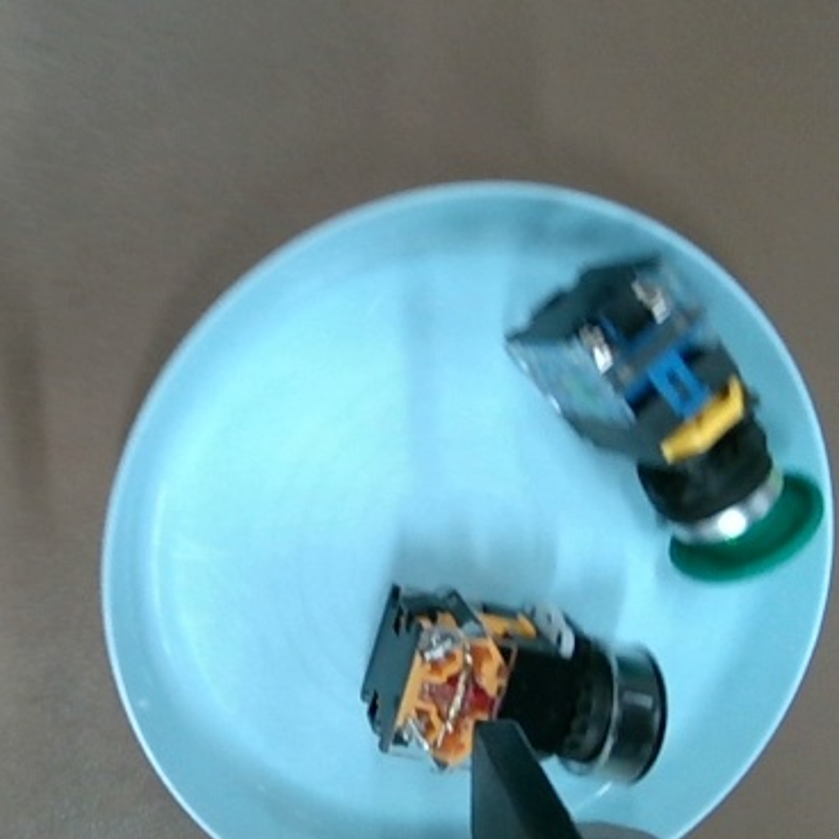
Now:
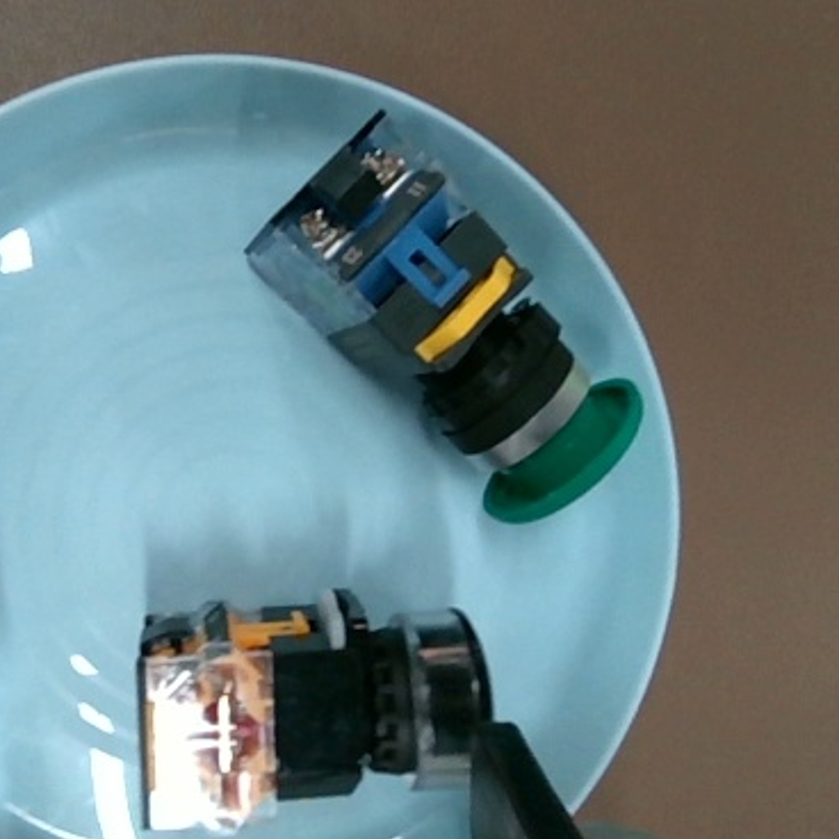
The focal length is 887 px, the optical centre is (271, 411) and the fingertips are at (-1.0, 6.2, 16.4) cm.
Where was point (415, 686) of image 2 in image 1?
[614, 704]
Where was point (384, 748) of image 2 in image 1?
[571, 739]
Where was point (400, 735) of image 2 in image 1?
[589, 733]
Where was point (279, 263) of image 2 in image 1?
[542, 356]
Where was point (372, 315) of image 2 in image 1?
[633, 422]
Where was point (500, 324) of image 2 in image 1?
[721, 430]
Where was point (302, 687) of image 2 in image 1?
[532, 678]
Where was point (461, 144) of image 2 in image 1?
[701, 274]
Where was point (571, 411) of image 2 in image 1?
[767, 506]
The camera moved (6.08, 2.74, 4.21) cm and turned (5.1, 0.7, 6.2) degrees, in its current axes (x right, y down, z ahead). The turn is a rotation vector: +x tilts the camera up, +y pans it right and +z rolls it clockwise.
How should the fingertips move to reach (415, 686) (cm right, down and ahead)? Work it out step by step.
Same point in image 1: (614, 704)
Lens distortion: small
Without the rotation = (614, 704) rotated by (-5.1, -0.7, -6.2) degrees = (647, 753)
Parallax in x = 647 - 415 = 232 px
Pixels from centre = 647 - 271 = 376 px
Depth = (focal length × move right - pixels from centre × move ahead) / parallax = (887 × 6.08 - 376 × 4.21) / 232 = (5392.96 - 1582.96) / 232 = 3810 / 232 = 16.4 cm
Right of the camera = (x - centre x) × depth / focal length = (415 - 271) × 16.4 / 887 = 2.7 cm
Down from the camera = (y - centre y) × depth / focal length = (686 - 411) × 16.4 / 887 = 5.1 cm
From the fingertips = (right, down, depth) - fingertips = (2.7, 5.1, 16.4) - (-1.0, 6.2, 16.4) = (3.7, -1.1, 0.0) cm
Would closing now pinch that exact spot? maybe
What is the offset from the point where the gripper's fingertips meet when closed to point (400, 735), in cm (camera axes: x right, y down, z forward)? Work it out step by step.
Same point in image 1: (589, 733)
Lens distortion: small
Without the rotation = (589, 733) rotated by (-5.1, -0.7, -6.2) degrees = (626, 786)
Parallax in x = 626 - 400 = 226 px
Pixels from centre = 626 - 271 = 355 px
Depth = (focal length × move right - pixels from centre × move ahead) / parallax = (887 × 6.08 - 355 × 4.21) / 226 = (5392.96 - 1494.55) / 226 = 3898.41 / 226 = 17.2 cm
Right of the camera = (x - centre x) × depth / focal length = (400 - 271) × 17.2 / 887 = 2.5 cm
Down from the camera = (y - centre y) × depth / focal length = (735 - 411) × 17.2 / 887 = 6.3 cm
From the fingertips = (right, down, depth) - fingertips = (2.5, 6.3, 17.2) - (-1.0, 6.2, 16.4) = (3.5, 0.1, 0.8) cm
Would closing now pinch that exact spot? maybe
